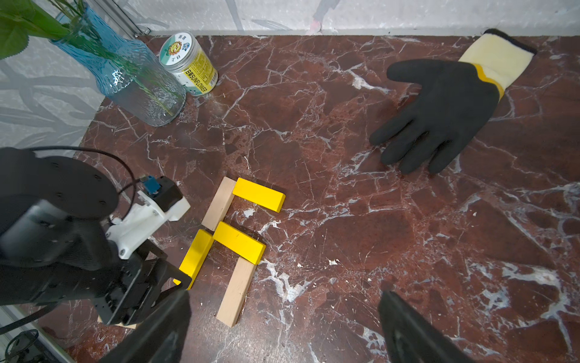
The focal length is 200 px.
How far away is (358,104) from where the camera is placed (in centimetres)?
36.0

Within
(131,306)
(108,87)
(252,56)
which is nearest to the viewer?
(131,306)

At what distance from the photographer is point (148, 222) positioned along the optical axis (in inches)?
9.90

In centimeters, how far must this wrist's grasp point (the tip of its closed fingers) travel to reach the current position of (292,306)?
23.8

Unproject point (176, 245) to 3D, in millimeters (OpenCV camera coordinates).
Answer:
(-200, 111, 382)

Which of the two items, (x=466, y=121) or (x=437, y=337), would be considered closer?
(x=437, y=337)

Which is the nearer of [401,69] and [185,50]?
[401,69]

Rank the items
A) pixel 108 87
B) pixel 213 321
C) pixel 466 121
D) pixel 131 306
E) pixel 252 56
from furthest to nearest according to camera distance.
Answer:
1. pixel 252 56
2. pixel 108 87
3. pixel 213 321
4. pixel 466 121
5. pixel 131 306

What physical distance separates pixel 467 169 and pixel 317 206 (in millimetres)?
218

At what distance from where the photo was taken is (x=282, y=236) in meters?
0.333

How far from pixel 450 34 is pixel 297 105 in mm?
287

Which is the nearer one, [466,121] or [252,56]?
[466,121]

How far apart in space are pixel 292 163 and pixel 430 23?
0.355m

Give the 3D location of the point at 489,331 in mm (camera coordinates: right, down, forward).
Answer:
(240, 163, 237)

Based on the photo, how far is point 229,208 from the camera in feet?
1.226

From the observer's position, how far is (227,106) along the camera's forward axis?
443 mm

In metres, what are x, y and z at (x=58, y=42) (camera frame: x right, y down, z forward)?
(-0.351, -0.202, 0.316)

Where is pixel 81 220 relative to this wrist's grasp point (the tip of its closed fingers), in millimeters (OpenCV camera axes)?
(-160, -22, 65)

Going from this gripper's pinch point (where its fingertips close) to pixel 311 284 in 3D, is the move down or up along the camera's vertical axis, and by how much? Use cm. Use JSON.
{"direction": "down", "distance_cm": 9.0}

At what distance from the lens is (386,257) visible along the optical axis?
285 millimetres

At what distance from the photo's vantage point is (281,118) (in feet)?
1.299

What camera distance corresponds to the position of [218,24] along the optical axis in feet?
1.753

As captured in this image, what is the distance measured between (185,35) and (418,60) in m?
0.423

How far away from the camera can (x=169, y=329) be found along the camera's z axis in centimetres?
7.9

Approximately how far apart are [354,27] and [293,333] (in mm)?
538

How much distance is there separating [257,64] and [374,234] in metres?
0.399

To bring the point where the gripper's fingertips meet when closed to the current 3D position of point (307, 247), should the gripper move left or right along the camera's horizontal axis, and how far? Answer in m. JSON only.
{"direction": "right", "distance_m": 0.037}
